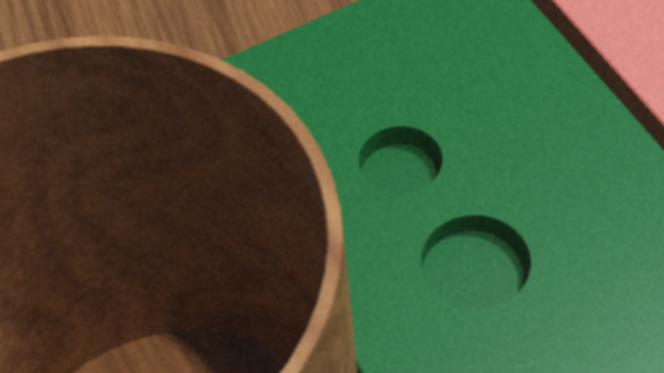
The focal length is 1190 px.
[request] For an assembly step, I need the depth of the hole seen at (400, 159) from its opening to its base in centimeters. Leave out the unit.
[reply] 0.8
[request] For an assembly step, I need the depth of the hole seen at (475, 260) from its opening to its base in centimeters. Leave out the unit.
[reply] 0.7
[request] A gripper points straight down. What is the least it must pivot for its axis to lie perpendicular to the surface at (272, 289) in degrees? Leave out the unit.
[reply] 89
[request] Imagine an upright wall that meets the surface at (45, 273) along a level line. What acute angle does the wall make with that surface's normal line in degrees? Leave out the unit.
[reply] 89
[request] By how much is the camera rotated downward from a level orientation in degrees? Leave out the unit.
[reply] 54
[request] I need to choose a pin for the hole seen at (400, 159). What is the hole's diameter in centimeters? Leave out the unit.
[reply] 2.1
